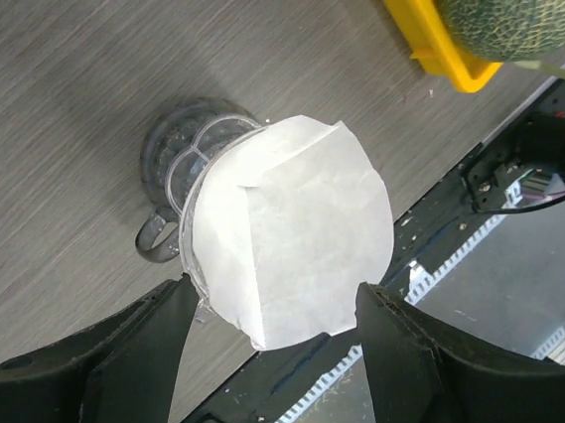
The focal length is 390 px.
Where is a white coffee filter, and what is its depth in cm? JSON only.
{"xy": [297, 228], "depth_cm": 17.5}
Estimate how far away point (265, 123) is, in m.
0.346
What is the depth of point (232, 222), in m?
0.163
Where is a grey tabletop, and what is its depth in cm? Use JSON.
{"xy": [64, 99], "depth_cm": 27.9}
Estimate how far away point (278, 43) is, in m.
0.325
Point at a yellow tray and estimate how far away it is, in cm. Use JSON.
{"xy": [431, 50], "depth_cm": 34.3}
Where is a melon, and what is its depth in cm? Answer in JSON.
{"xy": [510, 21], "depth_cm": 26.5}
